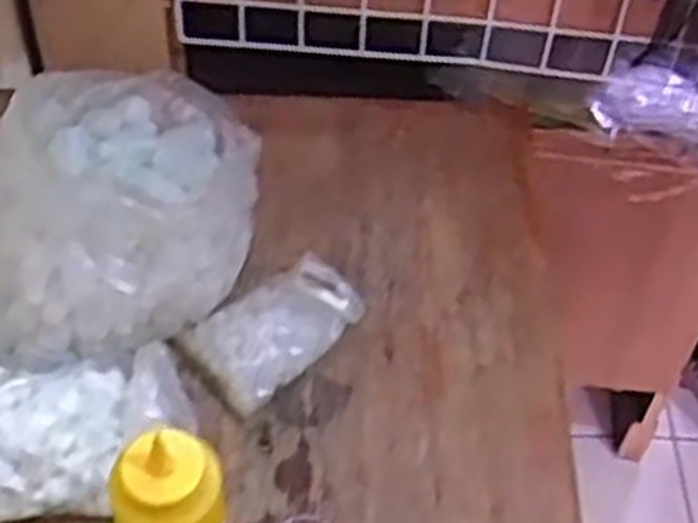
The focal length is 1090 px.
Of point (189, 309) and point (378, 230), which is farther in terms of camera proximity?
point (378, 230)

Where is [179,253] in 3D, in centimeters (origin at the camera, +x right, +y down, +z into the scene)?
(-11.7, -0.6, 75.3)

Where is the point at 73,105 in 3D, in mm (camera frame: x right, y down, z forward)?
(-208, -119, 821)

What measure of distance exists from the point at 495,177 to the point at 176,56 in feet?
1.121

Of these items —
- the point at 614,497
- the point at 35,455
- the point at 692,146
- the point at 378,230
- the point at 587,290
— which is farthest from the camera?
the point at 614,497

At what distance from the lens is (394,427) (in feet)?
2.601

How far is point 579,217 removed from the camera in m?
1.178

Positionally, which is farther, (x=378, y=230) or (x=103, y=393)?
(x=378, y=230)

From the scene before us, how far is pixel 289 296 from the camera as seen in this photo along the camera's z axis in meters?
0.811

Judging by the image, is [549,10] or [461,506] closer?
[461,506]

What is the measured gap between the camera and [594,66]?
1.020 metres

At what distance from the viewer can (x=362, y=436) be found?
789mm

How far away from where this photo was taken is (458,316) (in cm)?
84.9

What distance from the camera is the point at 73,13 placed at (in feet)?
3.296

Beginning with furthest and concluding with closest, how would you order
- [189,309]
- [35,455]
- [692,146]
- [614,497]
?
[614,497] → [692,146] → [189,309] → [35,455]

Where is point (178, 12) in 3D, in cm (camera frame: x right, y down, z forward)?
(-15.9, -23.1, 100.1)

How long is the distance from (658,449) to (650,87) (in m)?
0.691

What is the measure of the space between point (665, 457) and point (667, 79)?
70.5 cm

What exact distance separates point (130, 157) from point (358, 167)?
20.9 cm

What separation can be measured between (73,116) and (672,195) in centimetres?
63.7

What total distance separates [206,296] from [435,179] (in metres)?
0.238

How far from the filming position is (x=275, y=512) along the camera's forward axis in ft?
2.485

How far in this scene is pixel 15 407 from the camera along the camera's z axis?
0.737m
